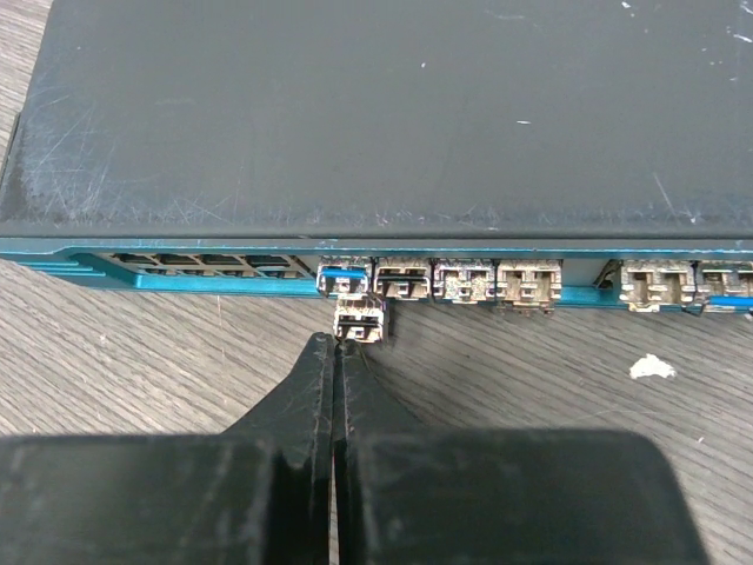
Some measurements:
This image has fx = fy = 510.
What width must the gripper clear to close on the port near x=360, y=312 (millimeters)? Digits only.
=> 13
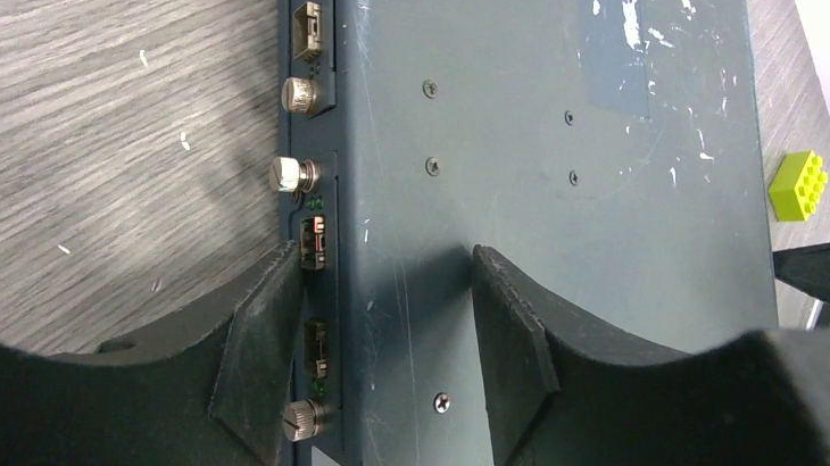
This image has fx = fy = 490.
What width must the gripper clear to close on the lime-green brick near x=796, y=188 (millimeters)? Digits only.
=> 41
